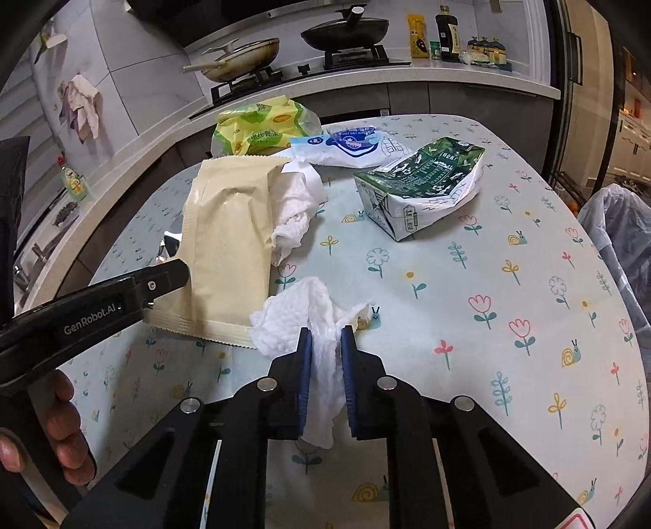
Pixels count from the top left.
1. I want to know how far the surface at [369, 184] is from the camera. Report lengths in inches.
About 6.4 inches.
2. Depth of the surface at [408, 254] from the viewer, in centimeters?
Close to 17.1 centimeters.
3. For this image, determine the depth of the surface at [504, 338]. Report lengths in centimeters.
Depth: 11.5 centimeters.
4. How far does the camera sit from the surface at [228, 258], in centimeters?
Around 15.3 centimeters.
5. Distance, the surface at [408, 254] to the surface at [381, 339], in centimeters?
6.7 centimeters
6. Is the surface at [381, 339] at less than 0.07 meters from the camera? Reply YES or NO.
NO
